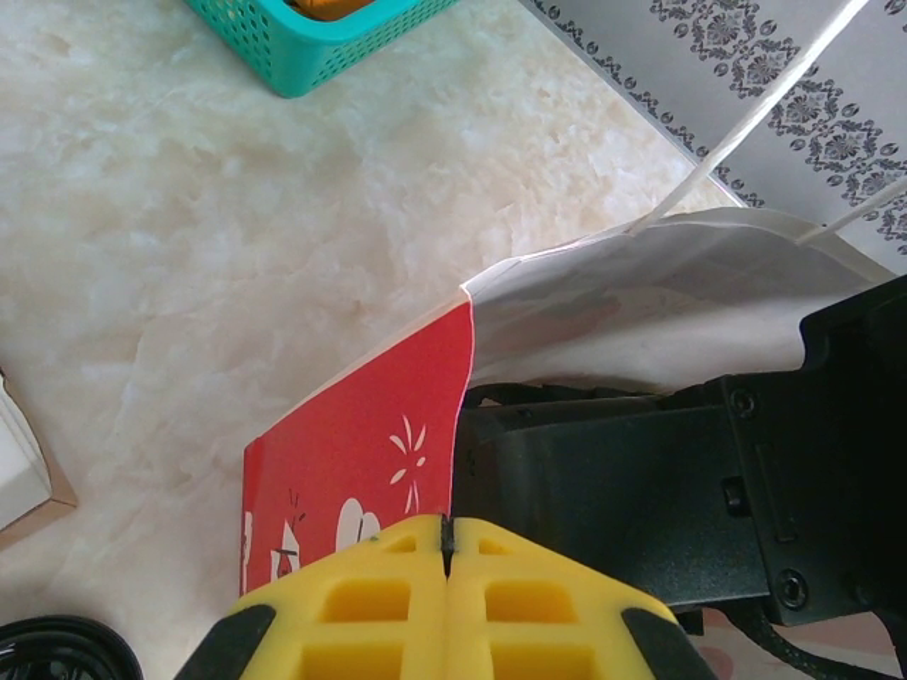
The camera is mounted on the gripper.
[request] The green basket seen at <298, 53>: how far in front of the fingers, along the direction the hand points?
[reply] about 32.8 cm
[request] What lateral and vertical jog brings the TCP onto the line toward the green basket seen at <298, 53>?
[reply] 9.6 cm left / 8.4 cm up
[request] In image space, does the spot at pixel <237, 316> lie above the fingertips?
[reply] yes
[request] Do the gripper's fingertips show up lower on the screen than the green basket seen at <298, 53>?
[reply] yes
